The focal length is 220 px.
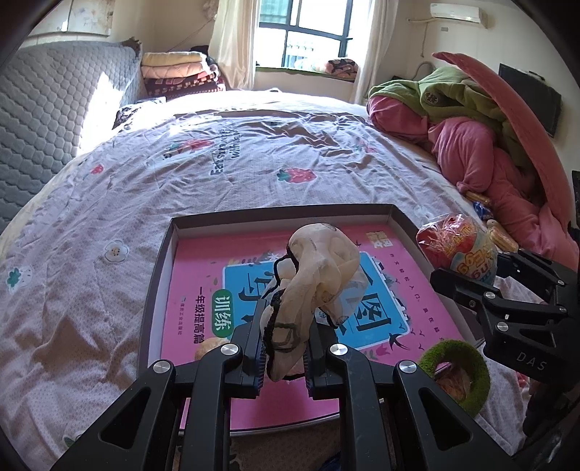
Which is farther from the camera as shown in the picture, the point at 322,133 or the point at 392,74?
the point at 392,74

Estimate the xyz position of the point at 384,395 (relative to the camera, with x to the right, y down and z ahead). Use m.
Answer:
(0.035, 0.052, 0.061)

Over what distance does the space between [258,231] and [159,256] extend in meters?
0.121

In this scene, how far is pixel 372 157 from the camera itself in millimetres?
486

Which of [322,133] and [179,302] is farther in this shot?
[322,133]

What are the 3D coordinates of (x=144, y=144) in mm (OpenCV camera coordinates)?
(-367, -268, 447)

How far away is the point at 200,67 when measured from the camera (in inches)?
45.93

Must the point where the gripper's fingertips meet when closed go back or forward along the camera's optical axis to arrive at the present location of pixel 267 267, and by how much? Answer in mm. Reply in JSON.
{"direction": "forward", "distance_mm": 103}

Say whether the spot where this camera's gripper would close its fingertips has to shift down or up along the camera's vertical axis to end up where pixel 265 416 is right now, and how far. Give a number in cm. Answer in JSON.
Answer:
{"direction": "down", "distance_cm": 8.6}

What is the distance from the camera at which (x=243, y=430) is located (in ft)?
0.388

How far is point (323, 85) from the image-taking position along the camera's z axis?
2.215m

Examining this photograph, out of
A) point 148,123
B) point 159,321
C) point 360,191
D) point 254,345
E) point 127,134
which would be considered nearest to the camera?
point 254,345

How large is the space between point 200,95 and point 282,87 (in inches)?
60.47

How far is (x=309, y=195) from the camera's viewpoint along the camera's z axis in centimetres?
34.9

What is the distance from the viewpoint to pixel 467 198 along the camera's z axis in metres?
0.461

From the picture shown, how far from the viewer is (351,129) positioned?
0.660 meters

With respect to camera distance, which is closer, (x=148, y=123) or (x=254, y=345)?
(x=254, y=345)

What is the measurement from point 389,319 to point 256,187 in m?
0.273

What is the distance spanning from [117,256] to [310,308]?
0.245 m

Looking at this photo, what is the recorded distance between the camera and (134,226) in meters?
0.250

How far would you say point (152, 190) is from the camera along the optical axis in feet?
1.031

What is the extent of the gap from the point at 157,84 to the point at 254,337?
6.175ft

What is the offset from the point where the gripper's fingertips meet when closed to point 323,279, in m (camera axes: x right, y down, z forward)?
(0.016, -0.021, -0.035)

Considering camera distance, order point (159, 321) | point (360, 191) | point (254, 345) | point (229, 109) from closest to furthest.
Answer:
1. point (254, 345)
2. point (159, 321)
3. point (360, 191)
4. point (229, 109)

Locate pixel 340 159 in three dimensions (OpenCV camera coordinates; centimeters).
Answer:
(12.2, -20.0, 46.6)

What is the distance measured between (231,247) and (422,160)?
66.8 centimetres

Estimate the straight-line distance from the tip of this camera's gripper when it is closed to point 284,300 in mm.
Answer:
42
